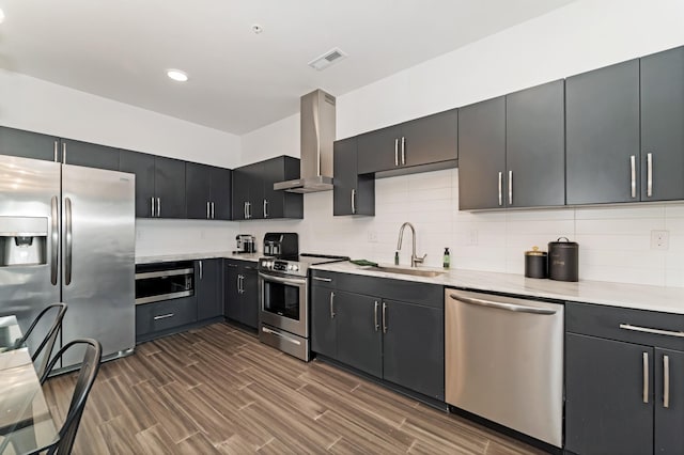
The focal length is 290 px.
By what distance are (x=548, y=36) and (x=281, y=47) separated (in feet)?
6.87

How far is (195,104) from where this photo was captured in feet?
11.9

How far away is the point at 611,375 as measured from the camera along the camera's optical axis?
4.82 ft

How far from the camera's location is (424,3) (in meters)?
2.03

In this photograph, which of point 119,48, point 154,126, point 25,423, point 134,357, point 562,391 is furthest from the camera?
point 154,126

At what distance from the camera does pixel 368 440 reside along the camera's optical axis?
1821mm

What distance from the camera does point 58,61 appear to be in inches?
107

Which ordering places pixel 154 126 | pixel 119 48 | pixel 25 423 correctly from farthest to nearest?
pixel 154 126 → pixel 119 48 → pixel 25 423

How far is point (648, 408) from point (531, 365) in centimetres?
48

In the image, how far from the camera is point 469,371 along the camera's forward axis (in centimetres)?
194

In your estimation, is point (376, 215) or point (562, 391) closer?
point (562, 391)

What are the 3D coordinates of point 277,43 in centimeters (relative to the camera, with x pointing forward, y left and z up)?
(245, 55, 156)

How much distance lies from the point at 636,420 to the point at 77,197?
168 inches

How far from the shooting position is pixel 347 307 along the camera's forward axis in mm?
2623

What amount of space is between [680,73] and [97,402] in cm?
427

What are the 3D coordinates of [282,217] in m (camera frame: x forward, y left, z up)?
(3.73, 0.77, 0.13)

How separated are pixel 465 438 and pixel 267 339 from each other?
2167mm

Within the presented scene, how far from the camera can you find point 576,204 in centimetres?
183

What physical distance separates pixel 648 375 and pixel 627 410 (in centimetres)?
22

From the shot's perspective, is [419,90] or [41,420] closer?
[41,420]

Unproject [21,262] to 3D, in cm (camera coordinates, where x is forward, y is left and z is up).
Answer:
(246, 272, -30)

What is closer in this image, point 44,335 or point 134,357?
point 44,335

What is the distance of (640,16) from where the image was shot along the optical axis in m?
1.83
